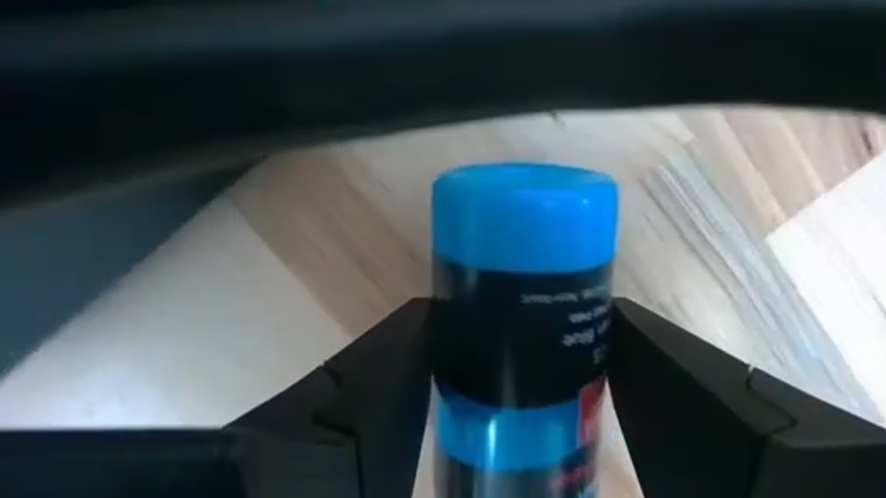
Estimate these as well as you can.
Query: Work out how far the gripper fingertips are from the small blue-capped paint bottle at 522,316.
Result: 23 mm
